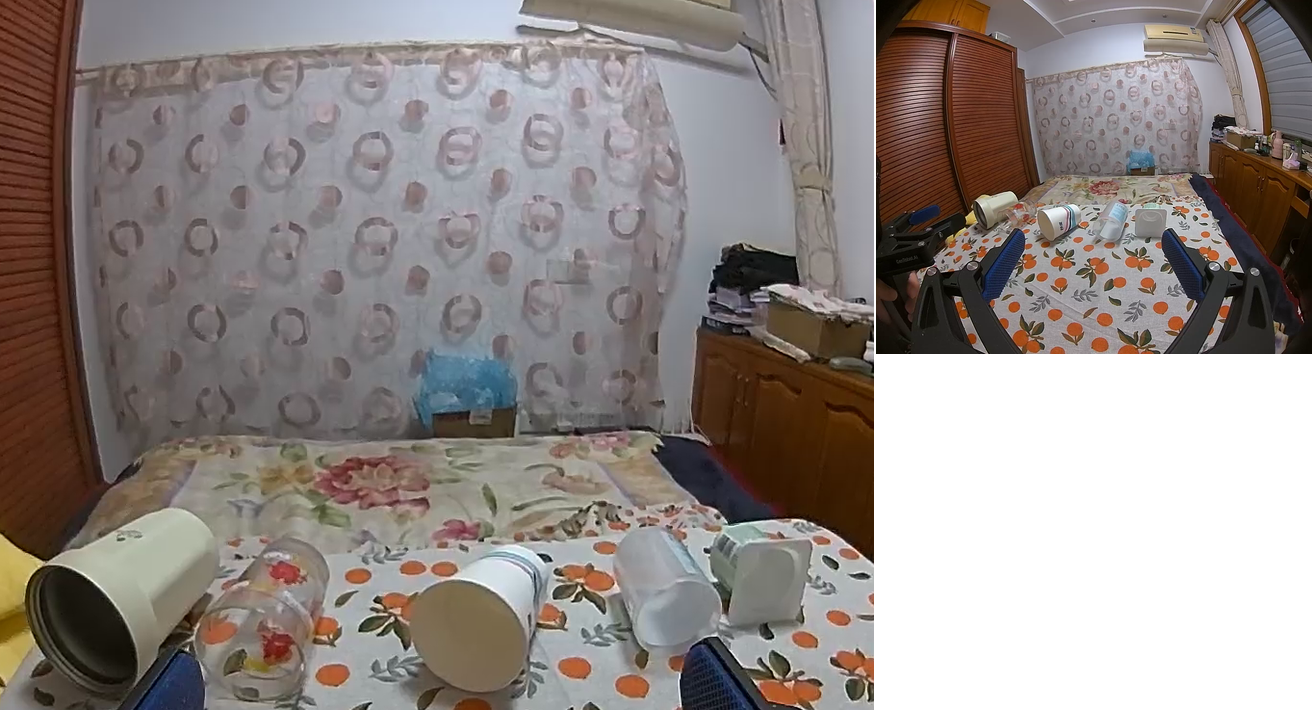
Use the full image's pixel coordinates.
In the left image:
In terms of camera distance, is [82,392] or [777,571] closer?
[777,571]

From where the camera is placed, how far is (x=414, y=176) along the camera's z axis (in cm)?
215.4

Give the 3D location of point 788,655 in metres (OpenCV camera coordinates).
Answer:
(0.233, 0.184, 0.300)

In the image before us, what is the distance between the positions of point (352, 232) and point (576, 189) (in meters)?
0.857

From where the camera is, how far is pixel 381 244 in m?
2.182

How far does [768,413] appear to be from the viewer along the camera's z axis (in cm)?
182.6

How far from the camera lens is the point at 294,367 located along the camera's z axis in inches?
87.18

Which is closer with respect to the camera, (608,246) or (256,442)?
(256,442)

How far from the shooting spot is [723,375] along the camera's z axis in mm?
2156

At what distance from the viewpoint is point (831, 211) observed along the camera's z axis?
6.185 feet

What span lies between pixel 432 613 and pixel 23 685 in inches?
10.91

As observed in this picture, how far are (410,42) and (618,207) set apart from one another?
101.5 cm

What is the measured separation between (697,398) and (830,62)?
1.579m

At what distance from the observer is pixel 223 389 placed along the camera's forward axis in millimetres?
2192

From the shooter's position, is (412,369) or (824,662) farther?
(412,369)

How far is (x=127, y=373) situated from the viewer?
7.017 feet

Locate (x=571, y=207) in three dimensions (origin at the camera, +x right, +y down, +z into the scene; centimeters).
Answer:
(50.4, -57.9, 219.6)
